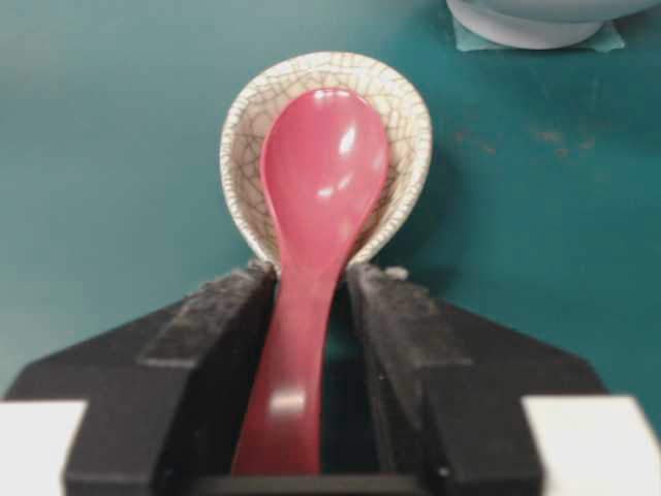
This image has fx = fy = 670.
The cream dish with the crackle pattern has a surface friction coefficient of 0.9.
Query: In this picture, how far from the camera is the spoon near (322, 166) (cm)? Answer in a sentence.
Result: That's 20.3cm.
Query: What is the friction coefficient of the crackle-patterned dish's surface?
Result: 0.9
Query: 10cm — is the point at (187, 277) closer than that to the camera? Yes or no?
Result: No.
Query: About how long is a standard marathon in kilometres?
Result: About 42.2 km
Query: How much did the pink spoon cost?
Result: Can't tell from the photo.
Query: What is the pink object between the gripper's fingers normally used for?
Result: It is normally used for eating or serving food such as soup.
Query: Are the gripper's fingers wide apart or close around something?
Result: They are close around the handle of the pink spoon.
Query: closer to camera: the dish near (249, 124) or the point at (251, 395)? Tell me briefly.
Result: the point at (251, 395)
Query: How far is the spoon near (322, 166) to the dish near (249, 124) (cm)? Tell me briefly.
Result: approx 2.7cm
